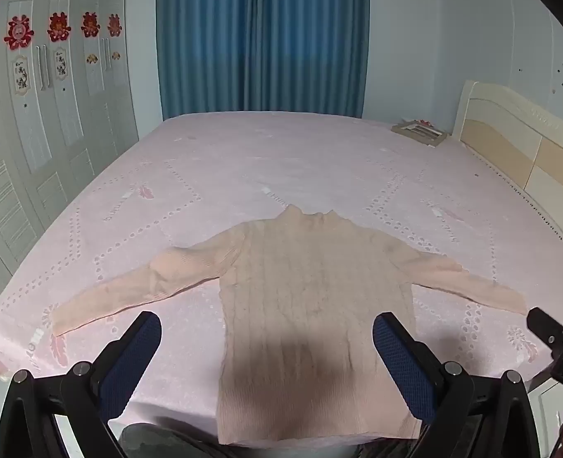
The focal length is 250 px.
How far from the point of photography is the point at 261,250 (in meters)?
0.530

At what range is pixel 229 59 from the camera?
1.867 meters

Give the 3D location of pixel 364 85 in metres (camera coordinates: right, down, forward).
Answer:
(0.768, -1.318, 1.976)

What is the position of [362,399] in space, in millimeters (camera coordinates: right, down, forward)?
(121, 243, 294)

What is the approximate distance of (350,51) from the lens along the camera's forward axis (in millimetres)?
1788

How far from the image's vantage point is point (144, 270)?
0.478 metres

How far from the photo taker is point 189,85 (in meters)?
1.996

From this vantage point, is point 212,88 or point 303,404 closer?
point 303,404

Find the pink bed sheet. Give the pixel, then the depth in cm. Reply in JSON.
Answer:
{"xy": [271, 169], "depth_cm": 87.4}

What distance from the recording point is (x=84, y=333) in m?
0.337

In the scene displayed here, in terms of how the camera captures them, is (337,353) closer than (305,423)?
No

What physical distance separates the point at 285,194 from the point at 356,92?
186.8 cm

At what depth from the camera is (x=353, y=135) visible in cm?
128.9

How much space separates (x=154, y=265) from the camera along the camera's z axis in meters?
0.488

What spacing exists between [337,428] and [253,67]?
2.359 m

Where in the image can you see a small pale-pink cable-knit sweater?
(313, 310)

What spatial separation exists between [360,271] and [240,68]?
2167 millimetres

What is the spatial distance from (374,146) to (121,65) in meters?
2.375

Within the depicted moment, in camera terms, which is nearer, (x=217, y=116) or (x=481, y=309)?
(x=481, y=309)

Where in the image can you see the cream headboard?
[528, 153]
